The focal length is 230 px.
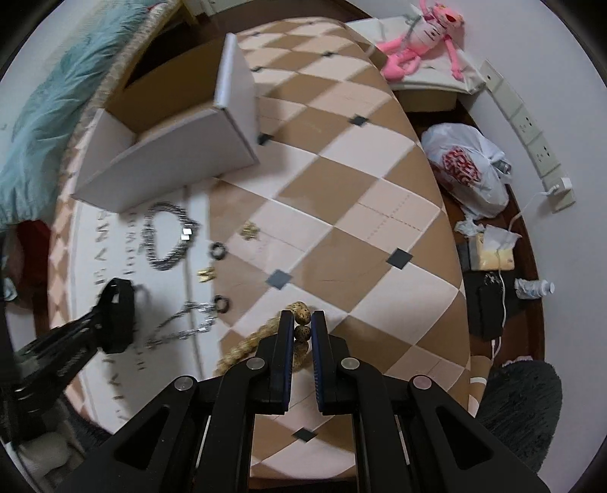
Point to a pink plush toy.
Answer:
(421, 42)

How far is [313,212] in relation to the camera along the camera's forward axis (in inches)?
6.42

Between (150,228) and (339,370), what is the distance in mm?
204

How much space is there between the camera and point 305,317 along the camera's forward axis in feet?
0.426

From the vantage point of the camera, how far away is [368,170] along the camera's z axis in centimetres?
16.1

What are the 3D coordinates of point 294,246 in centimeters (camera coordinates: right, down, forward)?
(-0.5, -0.8, 16.2)

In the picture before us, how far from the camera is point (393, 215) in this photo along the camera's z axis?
0.153 metres

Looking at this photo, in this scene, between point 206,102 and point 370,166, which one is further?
point 206,102

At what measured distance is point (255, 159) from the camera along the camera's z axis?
174 millimetres

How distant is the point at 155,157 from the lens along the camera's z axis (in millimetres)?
136

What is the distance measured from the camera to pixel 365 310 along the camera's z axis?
147mm

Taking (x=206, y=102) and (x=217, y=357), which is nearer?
(x=217, y=357)

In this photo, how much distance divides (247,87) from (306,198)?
124mm

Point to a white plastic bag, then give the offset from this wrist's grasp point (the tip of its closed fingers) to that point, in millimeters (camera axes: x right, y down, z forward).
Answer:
(467,167), offset (375, -243, 276)

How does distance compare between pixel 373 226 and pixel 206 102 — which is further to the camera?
pixel 206 102

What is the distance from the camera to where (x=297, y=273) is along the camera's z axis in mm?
158

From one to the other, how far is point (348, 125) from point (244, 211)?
0.111 meters

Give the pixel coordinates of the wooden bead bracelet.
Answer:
(304, 334)

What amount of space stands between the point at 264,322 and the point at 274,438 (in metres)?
0.096

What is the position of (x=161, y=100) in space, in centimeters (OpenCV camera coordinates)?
(-15.9, -17.8, 18.4)
